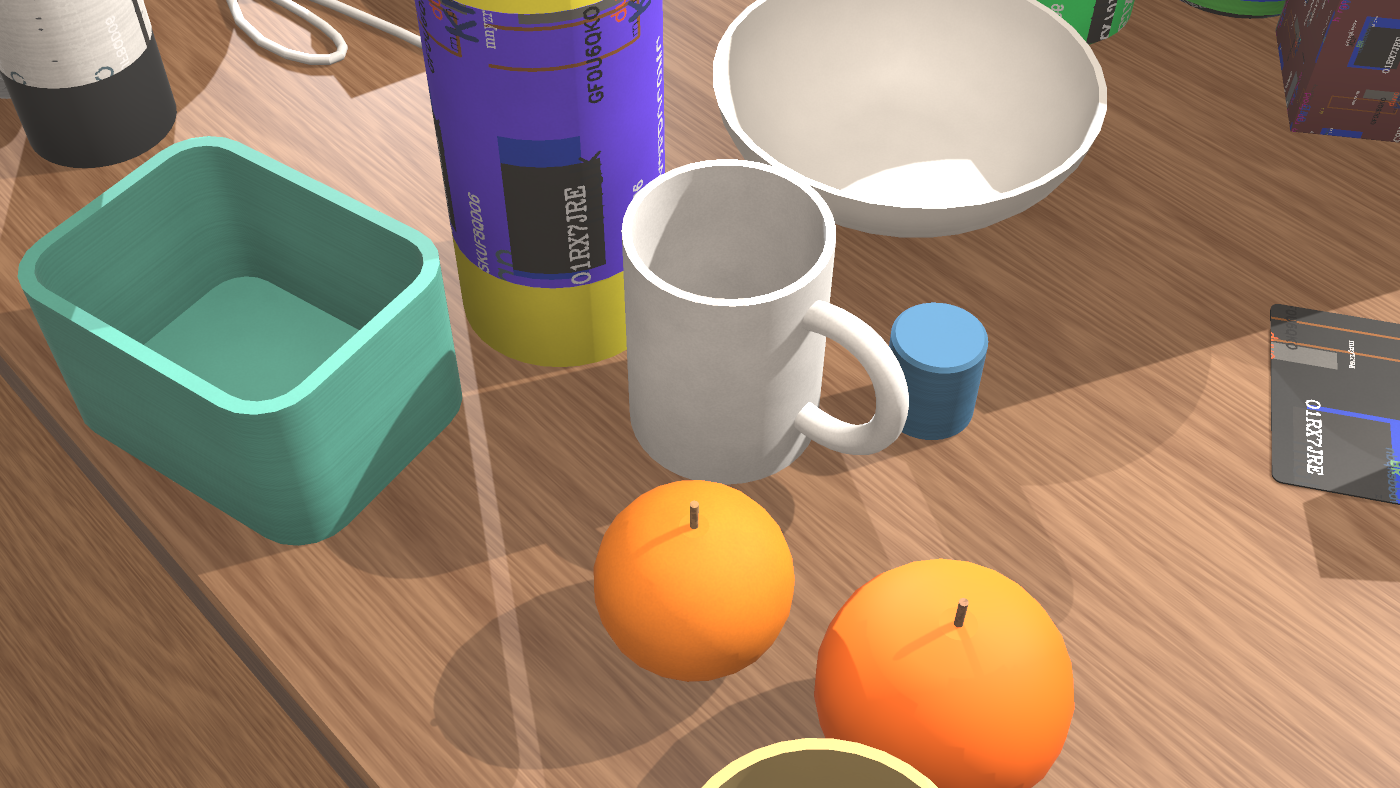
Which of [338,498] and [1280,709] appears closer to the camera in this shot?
[1280,709]

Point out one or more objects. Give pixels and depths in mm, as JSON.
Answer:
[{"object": "mug", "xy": [742, 354], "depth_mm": 465}, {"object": "bowl", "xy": [912, 106], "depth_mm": 639}]

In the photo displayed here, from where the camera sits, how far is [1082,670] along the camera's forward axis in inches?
18.40

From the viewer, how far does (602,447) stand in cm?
52.3

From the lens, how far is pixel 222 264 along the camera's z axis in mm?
564

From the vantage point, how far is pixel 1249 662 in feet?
1.540

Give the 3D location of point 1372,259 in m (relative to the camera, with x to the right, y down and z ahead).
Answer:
(0.258, -0.052, 0.586)

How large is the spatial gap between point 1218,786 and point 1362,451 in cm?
14.6

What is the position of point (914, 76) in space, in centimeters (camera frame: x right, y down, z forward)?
(9.0, -13.4, 64.5)

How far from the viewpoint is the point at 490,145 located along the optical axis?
0.474 m

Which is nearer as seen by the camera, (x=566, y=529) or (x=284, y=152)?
(x=566, y=529)

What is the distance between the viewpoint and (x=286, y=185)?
1.694 ft

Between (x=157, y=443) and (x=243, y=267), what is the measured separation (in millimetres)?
95

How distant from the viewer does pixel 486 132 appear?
47.1 centimetres

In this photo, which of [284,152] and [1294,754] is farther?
[284,152]

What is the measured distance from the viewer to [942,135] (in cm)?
62.7

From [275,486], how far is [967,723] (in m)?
0.222

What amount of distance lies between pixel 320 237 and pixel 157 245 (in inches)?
2.33
